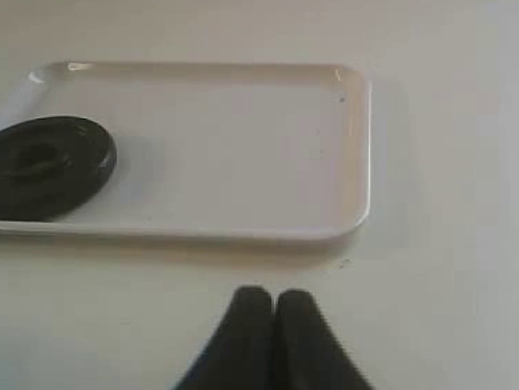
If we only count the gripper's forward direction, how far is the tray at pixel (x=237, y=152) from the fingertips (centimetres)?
32.2 cm
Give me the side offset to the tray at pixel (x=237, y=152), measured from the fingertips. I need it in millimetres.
left: 20 mm
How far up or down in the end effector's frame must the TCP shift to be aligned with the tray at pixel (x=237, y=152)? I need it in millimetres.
down: 86 mm
